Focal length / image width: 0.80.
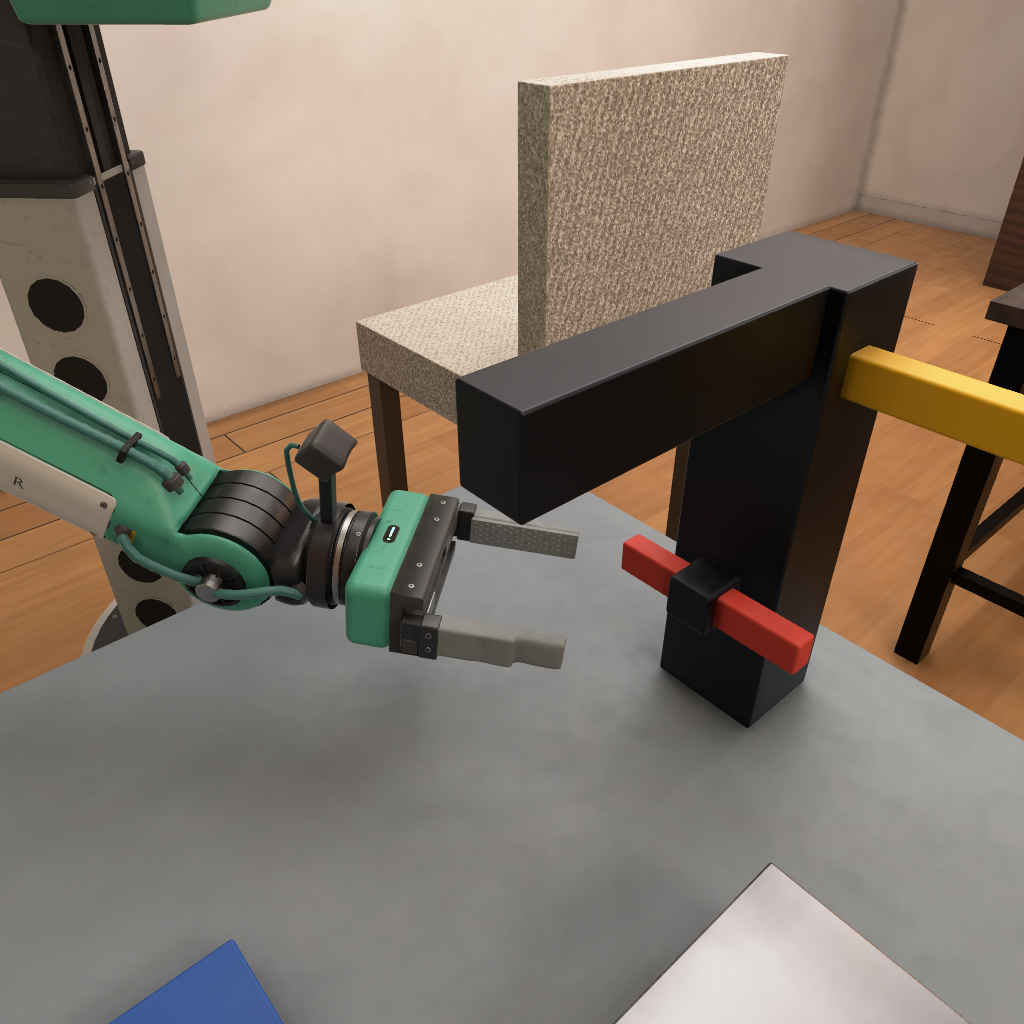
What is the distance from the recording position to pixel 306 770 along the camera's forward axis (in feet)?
1.78

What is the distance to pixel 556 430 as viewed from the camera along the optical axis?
31.0cm

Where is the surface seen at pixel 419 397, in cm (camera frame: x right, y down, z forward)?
(-16.8, -20.8, 149.9)

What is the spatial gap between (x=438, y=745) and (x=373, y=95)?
2.33 m

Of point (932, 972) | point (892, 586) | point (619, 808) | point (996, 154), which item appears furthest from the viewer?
point (996, 154)

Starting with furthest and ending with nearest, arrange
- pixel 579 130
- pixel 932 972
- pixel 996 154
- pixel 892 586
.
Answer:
pixel 996 154 → pixel 892 586 → pixel 579 130 → pixel 932 972

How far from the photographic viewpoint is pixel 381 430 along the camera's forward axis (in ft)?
5.51

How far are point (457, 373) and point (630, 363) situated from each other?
1.07 metres

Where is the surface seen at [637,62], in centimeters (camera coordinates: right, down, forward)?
(46.0, -164.6, 302.1)

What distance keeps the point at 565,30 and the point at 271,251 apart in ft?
4.17

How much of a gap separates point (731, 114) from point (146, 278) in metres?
0.86

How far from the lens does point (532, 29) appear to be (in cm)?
266.7

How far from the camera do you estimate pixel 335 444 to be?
0.47 m

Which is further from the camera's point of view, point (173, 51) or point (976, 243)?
point (976, 243)

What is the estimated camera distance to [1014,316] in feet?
4.07

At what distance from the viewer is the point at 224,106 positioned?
2.15 metres

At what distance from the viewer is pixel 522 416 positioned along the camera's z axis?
0.966 feet

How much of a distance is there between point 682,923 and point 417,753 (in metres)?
0.20

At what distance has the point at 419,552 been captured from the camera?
1.675 ft

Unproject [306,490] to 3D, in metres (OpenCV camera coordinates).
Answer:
(-0.546, -0.057, 2.191)

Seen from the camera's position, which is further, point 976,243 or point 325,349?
point 976,243

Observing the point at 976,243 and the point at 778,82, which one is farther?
the point at 976,243

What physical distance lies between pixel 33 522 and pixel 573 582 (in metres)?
1.86
